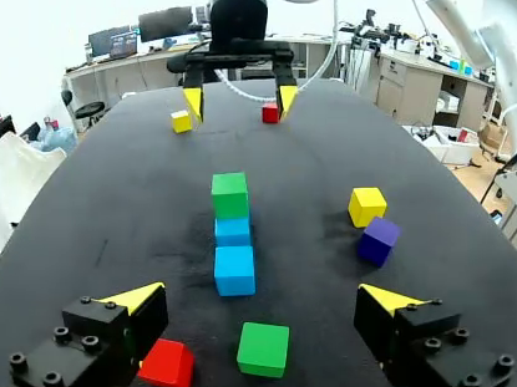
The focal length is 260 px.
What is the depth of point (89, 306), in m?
0.066
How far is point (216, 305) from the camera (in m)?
0.201
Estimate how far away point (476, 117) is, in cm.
181.2
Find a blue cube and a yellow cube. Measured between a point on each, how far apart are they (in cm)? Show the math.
Blue cube: pixel (236, 279), depth ≈ 19.4 cm
Yellow cube: pixel (368, 204), depth ≈ 25.2 cm
Difference across the image ≈ 14.0 cm
Depth difference = 25.2 - 19.4 = 5.8 cm
Straight-line distance = √(difference across the image² + depth difference²) = √(14.0² + 5.8²) = 15.2 cm
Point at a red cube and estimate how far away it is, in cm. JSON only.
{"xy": [166, 367], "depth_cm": 13.1}
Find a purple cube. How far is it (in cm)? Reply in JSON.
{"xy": [379, 237], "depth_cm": 21.8}
